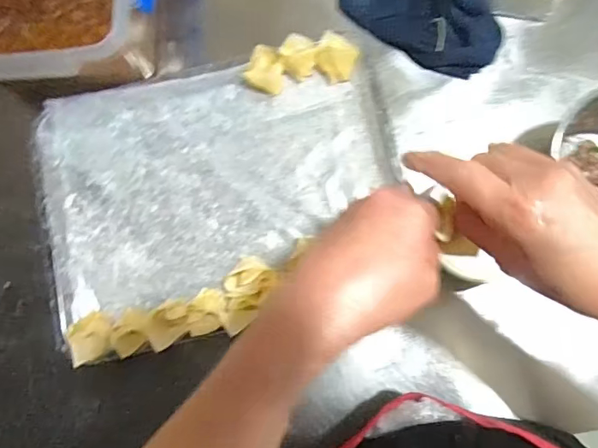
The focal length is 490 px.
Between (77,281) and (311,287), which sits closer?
(311,287)

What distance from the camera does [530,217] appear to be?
237 millimetres

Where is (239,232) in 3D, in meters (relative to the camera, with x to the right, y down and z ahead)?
(-0.064, 0.010, 0.531)

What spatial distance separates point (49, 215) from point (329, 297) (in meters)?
0.409

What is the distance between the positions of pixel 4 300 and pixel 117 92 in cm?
26.0

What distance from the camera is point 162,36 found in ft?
1.973

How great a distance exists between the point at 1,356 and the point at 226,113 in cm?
35.9

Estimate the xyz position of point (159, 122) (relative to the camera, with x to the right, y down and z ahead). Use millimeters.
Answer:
(-154, -113, 554)

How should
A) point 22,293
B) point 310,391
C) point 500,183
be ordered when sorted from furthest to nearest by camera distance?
point 22,293
point 310,391
point 500,183

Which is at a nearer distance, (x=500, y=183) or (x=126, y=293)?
(x=500, y=183)

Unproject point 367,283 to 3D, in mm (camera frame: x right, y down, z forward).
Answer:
(36, 31, 253)

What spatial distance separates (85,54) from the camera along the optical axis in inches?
18.77

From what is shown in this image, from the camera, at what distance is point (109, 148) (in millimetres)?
558

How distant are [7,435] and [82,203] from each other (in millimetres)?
256

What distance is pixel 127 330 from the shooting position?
50.9cm

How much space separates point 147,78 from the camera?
1.823 feet

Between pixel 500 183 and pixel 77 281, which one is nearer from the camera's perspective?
pixel 500 183

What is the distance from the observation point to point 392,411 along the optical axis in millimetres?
426

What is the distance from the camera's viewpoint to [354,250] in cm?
26.0

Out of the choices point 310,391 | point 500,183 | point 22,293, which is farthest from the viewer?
point 22,293

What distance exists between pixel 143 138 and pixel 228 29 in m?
0.182

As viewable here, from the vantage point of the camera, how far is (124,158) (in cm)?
55.4

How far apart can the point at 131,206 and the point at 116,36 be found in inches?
6.96
